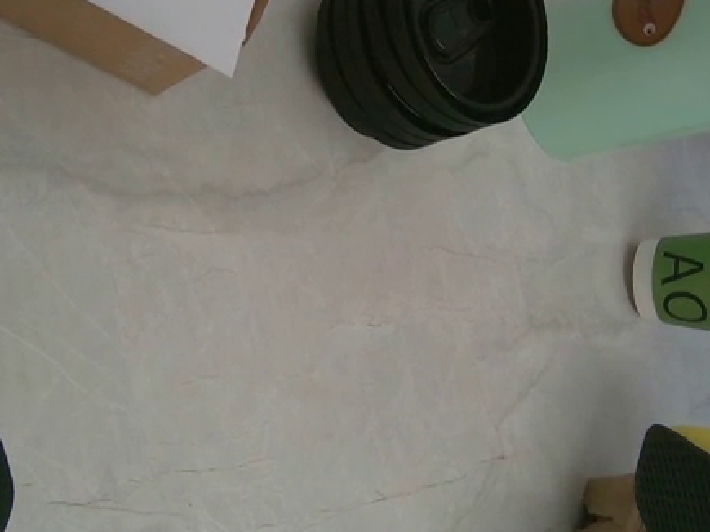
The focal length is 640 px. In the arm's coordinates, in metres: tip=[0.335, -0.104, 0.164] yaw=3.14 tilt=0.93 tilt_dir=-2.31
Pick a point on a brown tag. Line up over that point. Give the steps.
Brown tag: at (647, 0)
Where the gripper would land: (9, 398)
Gap right in the image: about 0.284 m
Gap up in the image: about 0.197 m
Image right, in the arm's axes = (cos(yaw), sin(yaw)) = (cos(3.14), sin(3.14)) = (-1.000, 0.002)
Image up, in the arm's axes = (-sin(yaw), cos(yaw)) = (-0.002, -1.000)
Move = gap right * image right + gap up * image up = 0.284 * (-1.000, 0.002) + 0.197 * (-0.002, -1.000) = (-0.284, -0.196) m
New position = tip + move = (0.335, -0.104) + (-0.284, -0.196) = (0.051, -0.300) m
Distance to move = sqrt((-0.284)^2 + (-0.196)^2) = 0.345 m
Lined up to begin with (within 0.02 m)? 0.345 >= 0.02, so no
